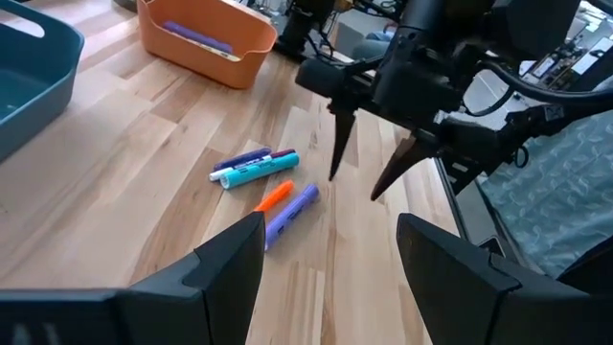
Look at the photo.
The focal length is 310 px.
Query: is the purple marker at (305, 199) close enough for the fingertips if they can only reach 40 cm?
Result: yes
Query: Toward the blue bin at (39, 58), does the teal marker at (239, 176) need to move up or down in the image?
Result: up
Query: To place the blue bin at (39, 58) at the teal marker at (239, 176), which direction across the image would it travel, left or right?
Result: right
